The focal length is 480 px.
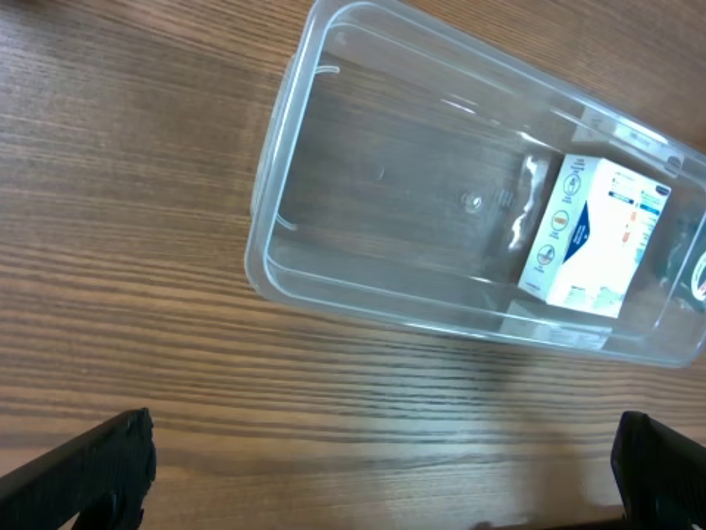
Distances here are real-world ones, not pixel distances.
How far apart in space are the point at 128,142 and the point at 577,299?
12.00 inches

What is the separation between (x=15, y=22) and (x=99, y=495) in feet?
0.80

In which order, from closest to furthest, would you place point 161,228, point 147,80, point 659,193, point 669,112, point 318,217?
point 147,80, point 161,228, point 318,217, point 659,193, point 669,112

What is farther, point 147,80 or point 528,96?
point 528,96

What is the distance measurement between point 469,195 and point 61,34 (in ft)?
0.82

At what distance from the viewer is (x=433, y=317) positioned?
1.112 ft

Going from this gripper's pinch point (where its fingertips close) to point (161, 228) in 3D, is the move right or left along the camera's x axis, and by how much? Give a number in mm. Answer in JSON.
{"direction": "left", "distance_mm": 114}

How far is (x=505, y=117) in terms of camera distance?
32.2cm

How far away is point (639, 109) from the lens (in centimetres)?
35.3

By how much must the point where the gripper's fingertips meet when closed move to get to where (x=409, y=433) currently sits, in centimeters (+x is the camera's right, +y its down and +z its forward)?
(4.0, 10.0, 28.2)

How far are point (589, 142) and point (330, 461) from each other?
30.3 cm

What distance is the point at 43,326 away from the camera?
0.28 m

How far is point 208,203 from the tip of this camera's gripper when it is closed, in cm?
21.9

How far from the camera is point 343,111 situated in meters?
0.29

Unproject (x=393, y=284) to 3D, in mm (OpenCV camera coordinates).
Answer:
(29, 14, 335)

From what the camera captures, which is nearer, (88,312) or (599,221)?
(88,312)

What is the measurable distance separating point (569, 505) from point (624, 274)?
272mm

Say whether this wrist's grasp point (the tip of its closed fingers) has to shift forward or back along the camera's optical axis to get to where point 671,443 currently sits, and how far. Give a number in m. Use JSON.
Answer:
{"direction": "back", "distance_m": 0.021}

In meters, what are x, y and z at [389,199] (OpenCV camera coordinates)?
(0.024, -0.043, 0.314)

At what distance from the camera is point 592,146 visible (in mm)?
332

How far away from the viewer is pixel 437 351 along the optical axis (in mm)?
362

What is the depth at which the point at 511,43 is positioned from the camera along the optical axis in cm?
30.7

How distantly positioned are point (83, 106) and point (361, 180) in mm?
155

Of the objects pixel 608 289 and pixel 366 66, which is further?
pixel 608 289

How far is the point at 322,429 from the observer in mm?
351

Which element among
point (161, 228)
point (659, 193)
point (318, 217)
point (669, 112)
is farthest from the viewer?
point (669, 112)

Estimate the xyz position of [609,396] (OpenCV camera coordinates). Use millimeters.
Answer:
(246, 126, 439)
